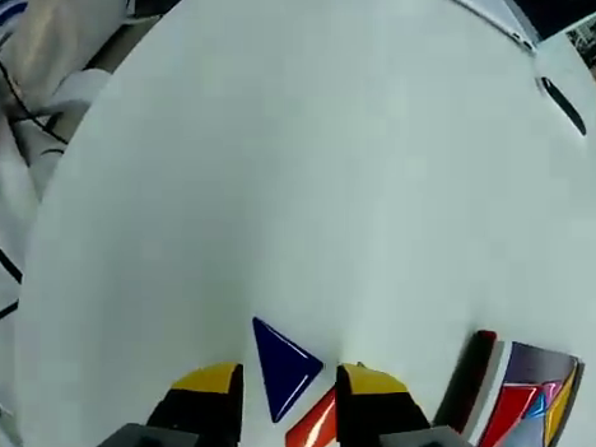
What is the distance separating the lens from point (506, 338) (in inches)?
5.07

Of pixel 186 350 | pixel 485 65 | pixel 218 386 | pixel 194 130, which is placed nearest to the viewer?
pixel 218 386

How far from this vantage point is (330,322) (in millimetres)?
123

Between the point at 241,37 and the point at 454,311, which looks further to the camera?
the point at 241,37

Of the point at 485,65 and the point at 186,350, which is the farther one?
the point at 485,65

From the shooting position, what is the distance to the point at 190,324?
11.6 centimetres

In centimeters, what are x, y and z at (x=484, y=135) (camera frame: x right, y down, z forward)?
(14.3, -7.0, 16.3)

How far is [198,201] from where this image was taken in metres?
0.131

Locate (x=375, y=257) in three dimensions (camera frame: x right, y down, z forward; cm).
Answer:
(3.9, 1.7, 13.3)

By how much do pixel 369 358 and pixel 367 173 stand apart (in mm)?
98

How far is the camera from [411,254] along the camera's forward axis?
0.135 metres

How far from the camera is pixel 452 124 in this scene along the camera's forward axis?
0.161 meters

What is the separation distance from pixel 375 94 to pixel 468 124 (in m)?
0.077

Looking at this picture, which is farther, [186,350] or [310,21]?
[310,21]

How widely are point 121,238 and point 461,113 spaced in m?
0.241

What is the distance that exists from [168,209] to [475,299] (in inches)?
7.19

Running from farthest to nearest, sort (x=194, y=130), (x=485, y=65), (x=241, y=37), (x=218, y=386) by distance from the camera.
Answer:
(x=485, y=65)
(x=241, y=37)
(x=194, y=130)
(x=218, y=386)

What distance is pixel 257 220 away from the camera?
0.431 feet

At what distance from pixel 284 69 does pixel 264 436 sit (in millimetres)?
216

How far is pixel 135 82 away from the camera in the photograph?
0.147 metres

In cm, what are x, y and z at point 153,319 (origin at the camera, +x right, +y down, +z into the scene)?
(-7.2, 4.7, 11.5)

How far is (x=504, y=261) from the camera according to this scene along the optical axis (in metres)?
0.141

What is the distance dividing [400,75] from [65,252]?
0.252 metres
